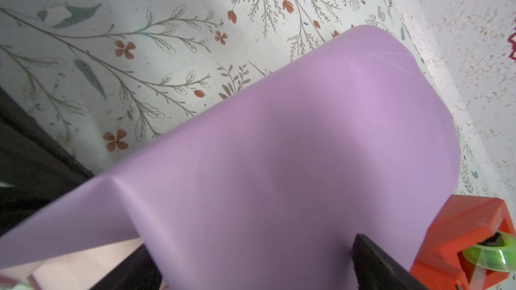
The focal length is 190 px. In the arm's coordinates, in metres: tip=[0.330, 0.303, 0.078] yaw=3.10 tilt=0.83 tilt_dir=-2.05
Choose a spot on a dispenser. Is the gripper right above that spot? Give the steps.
Dispenser: at (462, 237)
Spot straight below the gripper: (227, 227)
Offset right in the picture ≈ 0.224 m
Offset up in the picture ≈ -0.013 m
Picture right, in the arm's axes = (cos(yaw), sin(yaw)) = (cos(3.10), sin(3.10)) = (-0.999, 0.042)
Picture up, in the arm's axes = (-sin(yaw), cos(yaw)) = (-0.042, -0.999)
Move = offset right * picture right + offset up * picture up = 0.224 * (-0.999, 0.042) + (-0.013) * (-0.042, -0.999) = (-0.223, 0.022) m
Goal = tip + move = (0.330, 0.303) + (-0.223, 0.022) = (0.107, 0.325) m
Distance to move = sqrt((-0.223)^2 + 0.022^2) = 0.224 m
Lined up (within 0.02 m)? 0.224 >= 0.02, so no
